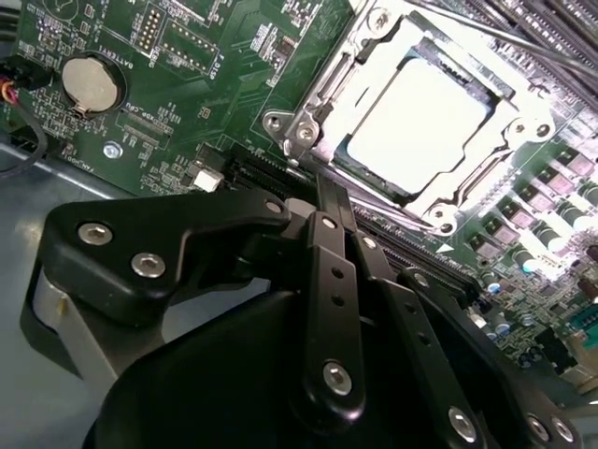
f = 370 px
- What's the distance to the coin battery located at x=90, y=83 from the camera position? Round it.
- 0.14 meters.
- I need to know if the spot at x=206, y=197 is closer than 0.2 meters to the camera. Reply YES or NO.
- YES.
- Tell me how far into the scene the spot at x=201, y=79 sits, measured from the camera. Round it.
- 0.14 meters.
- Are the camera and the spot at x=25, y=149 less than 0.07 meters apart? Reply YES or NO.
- NO.
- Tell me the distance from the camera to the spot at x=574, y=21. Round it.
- 0.13 meters.
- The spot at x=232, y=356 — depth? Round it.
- 0.07 meters.
